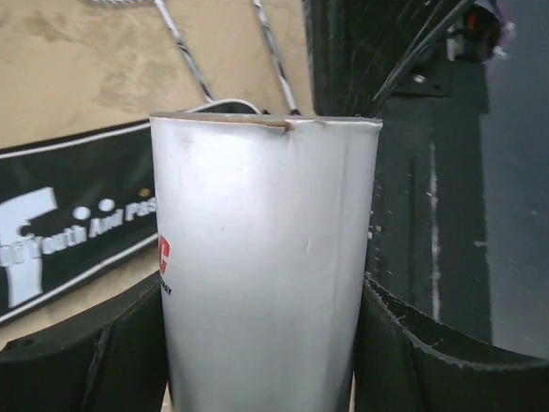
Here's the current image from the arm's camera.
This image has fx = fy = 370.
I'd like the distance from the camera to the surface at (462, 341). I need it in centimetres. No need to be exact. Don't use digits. seven centimetres
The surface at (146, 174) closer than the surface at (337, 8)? no
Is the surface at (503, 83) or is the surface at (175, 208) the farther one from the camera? the surface at (503, 83)
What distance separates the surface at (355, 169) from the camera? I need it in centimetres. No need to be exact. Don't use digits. nine centimetres
